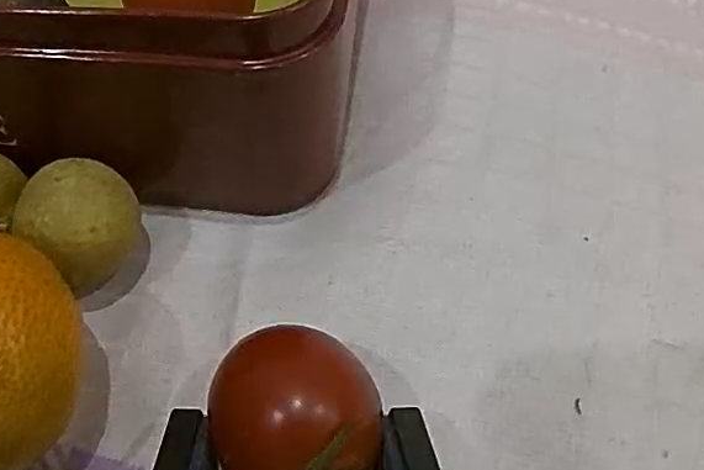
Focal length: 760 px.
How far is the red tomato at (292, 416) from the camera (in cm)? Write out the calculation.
True size ≈ 2.2 cm
Edge pixels: (261, 328), (311, 467)
Size in the image = √((311 - 261)² + (467 - 328)²) = 148 px
Distance from the camera = focal length × true size / size in the image = 760 × 2.2 / 148 = 11.3 cm
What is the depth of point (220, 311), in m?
0.141
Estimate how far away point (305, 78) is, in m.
0.120
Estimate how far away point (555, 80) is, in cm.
16.8
